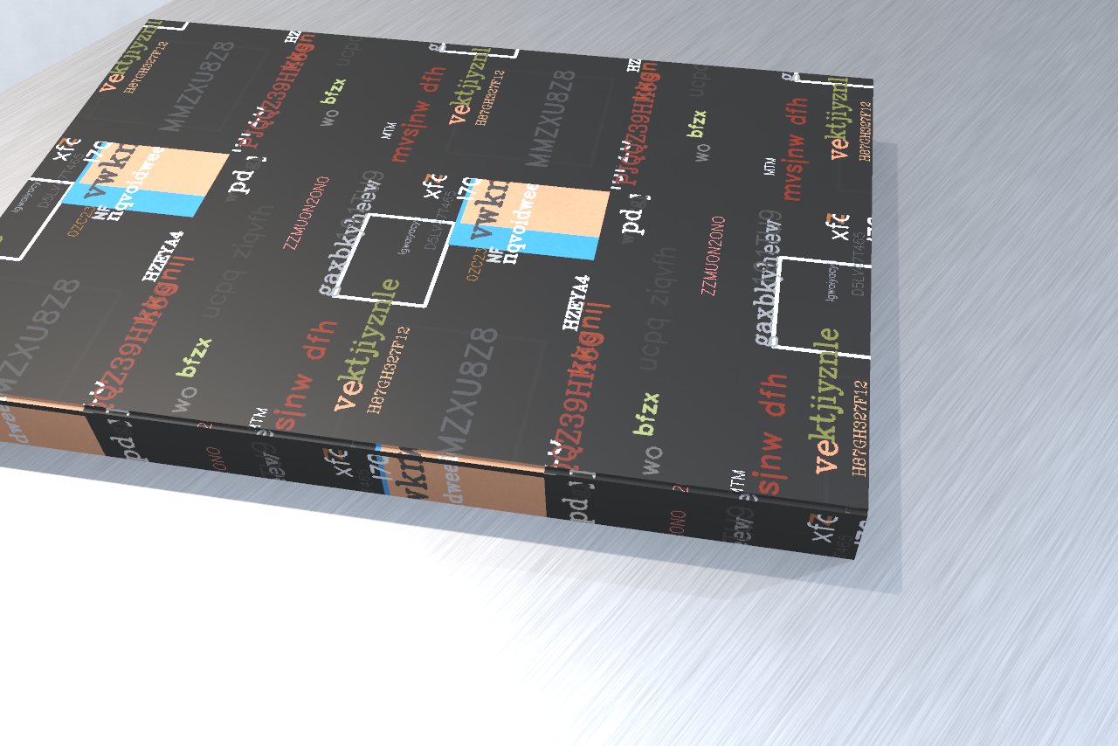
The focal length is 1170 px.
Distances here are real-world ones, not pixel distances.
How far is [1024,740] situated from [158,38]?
289mm

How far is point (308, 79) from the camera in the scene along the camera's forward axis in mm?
324

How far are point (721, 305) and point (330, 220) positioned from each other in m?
0.097

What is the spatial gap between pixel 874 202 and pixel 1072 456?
8.9 cm

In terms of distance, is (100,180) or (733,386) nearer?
(733,386)

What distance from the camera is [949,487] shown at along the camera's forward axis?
0.248 m

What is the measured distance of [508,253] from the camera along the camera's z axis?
10.83 inches

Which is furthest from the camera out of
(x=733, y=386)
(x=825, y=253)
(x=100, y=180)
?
(x=100, y=180)

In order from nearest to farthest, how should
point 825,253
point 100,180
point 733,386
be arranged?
point 733,386, point 825,253, point 100,180

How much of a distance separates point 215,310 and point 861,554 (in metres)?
0.151

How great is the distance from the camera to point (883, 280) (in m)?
0.290

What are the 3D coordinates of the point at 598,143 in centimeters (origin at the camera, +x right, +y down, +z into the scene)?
(1.0, -5.9, 30.2)

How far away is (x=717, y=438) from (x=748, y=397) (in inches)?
0.51

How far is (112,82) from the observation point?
325mm

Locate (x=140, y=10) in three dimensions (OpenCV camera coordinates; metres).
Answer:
(-0.279, -0.242, 0.777)

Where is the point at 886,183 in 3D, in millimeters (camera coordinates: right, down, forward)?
(88, -51, 314)

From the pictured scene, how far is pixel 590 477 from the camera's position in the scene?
0.763 ft

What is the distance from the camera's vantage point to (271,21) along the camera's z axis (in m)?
0.375

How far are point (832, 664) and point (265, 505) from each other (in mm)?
121

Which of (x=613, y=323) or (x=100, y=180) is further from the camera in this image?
(x=100, y=180)

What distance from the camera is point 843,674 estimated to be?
0.722 feet

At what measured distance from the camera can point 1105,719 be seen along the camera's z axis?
0.213 m

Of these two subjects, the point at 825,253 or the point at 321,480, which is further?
the point at 825,253
